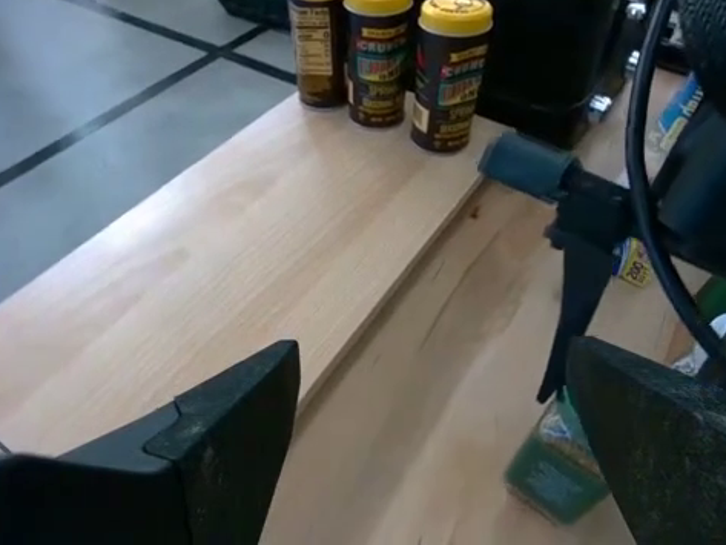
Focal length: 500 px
**Is the yellow-lidded jar located at column 452, row 114 inside 40 cm of the manipulator's finger tips? Answer in JSON.**
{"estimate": true}

